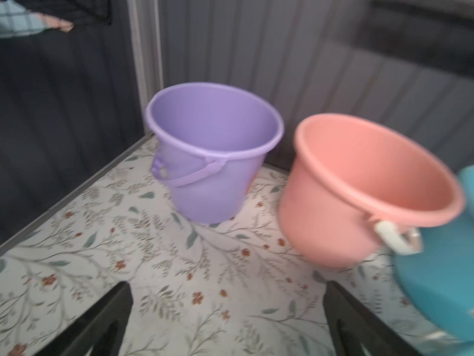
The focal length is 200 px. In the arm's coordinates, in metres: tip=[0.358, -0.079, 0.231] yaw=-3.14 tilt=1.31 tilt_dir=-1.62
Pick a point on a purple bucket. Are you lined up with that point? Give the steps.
Purple bucket: at (213, 154)
Where the gripper would land if lowered straight down: below the picture
Gap right in the picture ≈ -0.008 m
Gap up in the picture ≈ 0.155 m
Picture right, in the arm's axes = (cos(yaw), sin(yaw)) = (cos(-3.14), sin(-3.14)) = (-1.000, -0.002)
Picture up, in the arm's axes = (-sin(yaw), cos(yaw)) = (0.002, -1.000)
Move = gap right · picture right + gap up · picture up = -0.008 · (-1.000, -0.002) + 0.155 · (0.002, -1.000) = (0.008, -0.155) m
New position = tip + move = (0.358, -0.079) + (0.008, -0.155) = (0.366, -0.234) m
Length of the move = √(0.008² + (-0.155)²) = 0.155 m
Lined up (within 0.02 m)? 0.155 ≥ 0.02, so no
